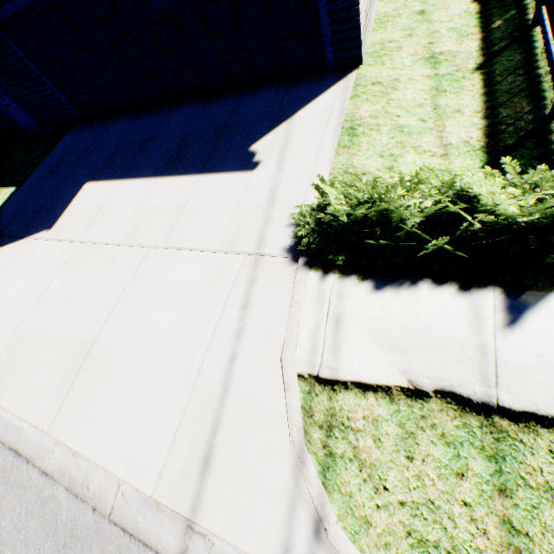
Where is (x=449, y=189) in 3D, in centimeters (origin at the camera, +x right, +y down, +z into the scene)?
(195, -99, 312)

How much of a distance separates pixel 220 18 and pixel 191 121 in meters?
2.22

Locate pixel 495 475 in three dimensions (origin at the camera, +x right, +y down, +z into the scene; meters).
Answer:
(1.81, 1.64, 2.29)

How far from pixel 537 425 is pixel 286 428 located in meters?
2.24

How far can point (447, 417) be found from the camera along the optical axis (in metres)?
2.57

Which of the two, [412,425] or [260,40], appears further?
[260,40]

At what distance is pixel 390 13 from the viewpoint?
22.0 ft

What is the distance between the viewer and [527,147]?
12.4ft

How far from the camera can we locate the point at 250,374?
3.42 meters

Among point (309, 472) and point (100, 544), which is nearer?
point (309, 472)

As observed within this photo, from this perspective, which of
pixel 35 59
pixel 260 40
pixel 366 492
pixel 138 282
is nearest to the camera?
pixel 366 492

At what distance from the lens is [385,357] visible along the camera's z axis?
9.80 ft

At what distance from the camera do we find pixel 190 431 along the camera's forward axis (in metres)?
3.33

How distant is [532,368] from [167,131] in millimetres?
8652

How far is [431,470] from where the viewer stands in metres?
2.43

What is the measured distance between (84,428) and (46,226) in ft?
18.6

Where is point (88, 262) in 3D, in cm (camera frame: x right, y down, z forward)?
(-386, -29, 568)

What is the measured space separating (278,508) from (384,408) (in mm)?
1426

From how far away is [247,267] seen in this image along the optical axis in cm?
431

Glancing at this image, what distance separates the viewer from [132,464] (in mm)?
3365

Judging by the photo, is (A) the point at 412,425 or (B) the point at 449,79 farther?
(B) the point at 449,79

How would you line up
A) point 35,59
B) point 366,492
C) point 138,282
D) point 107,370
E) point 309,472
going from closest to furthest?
1. point 366,492
2. point 309,472
3. point 107,370
4. point 138,282
5. point 35,59

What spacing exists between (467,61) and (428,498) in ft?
21.9
